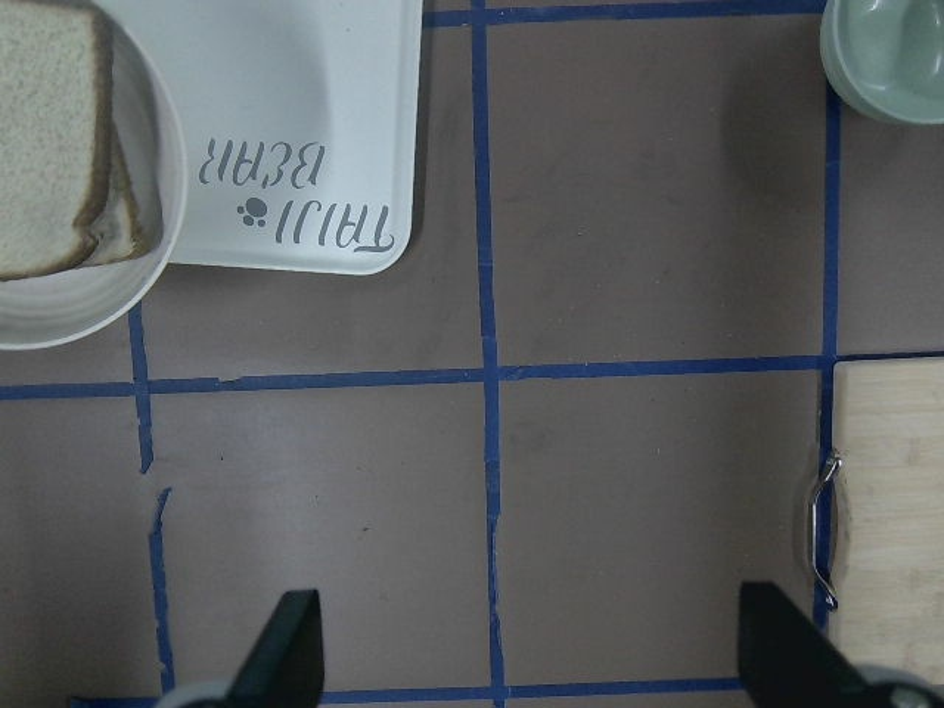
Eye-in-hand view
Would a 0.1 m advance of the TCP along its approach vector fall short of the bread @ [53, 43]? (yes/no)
yes
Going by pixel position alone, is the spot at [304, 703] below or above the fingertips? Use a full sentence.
In the camera image, the spot at [304, 703] is below the fingertips.
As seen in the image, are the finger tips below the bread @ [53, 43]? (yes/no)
Yes.
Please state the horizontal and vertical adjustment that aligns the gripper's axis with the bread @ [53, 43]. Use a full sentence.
Aligning the claw with the bread @ [53, 43] in the gripper's frame takes 23.7 cm to the left and 20.0 cm up.
